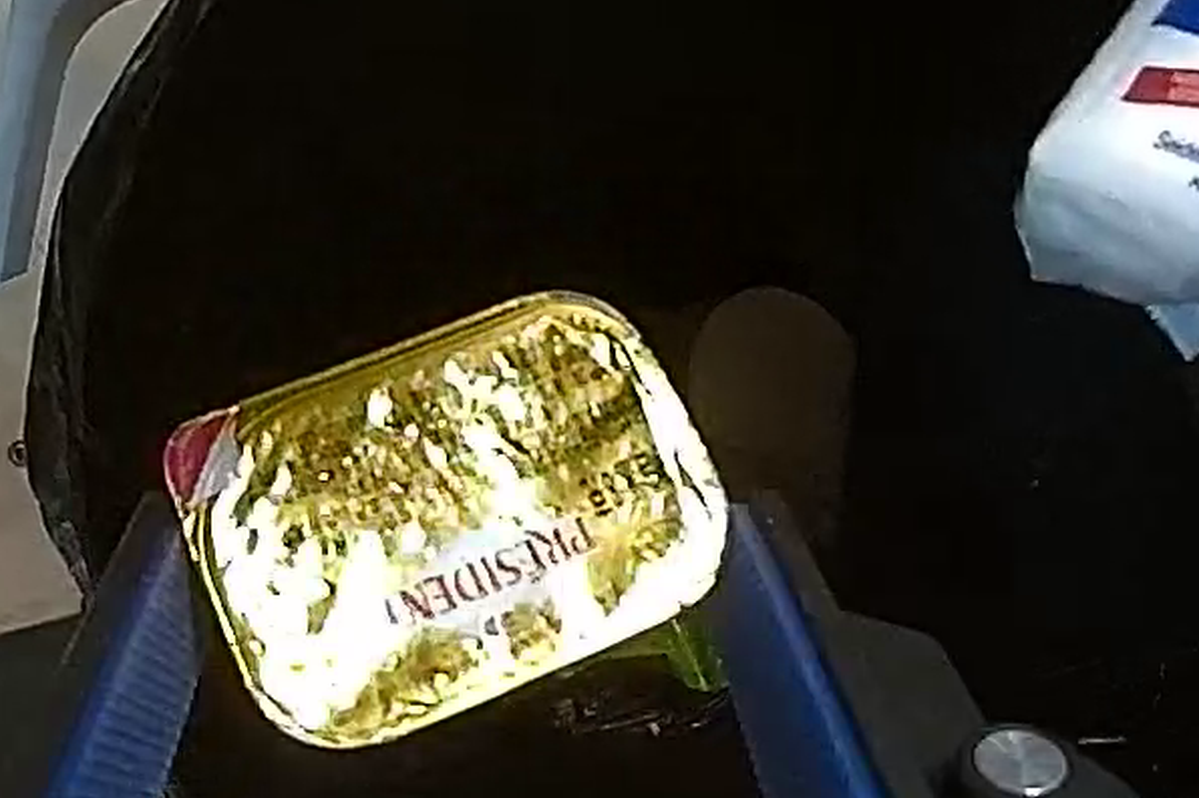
### Check the length of the gold foil butter pack. No need to be exact.
Roughly 5 centimeters at its longest.

### At what distance from the camera does the gold foil butter pack appear? No need to be exact.
11 centimeters.

